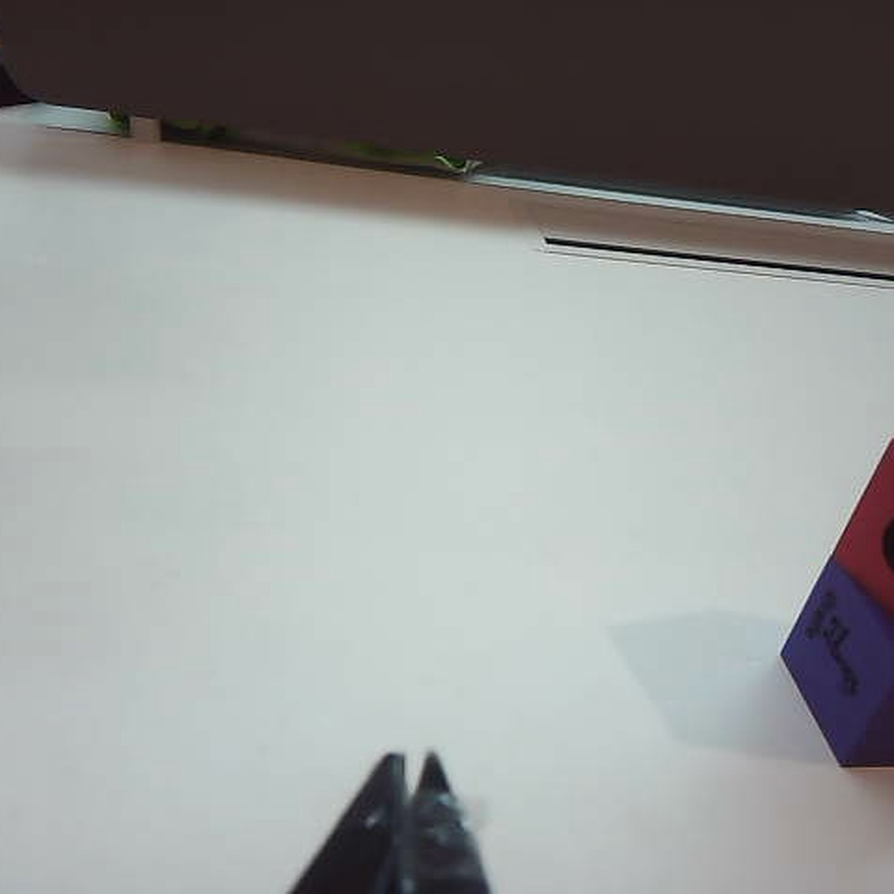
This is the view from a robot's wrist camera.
**Does the purple block @ (891,706) appear on the left or right relative to the tool tip?**
From what I can see, right.

**how far ahead of the gripper tips is the purple block @ (891,706) along its axis**
About 135 millimetres along the axis.

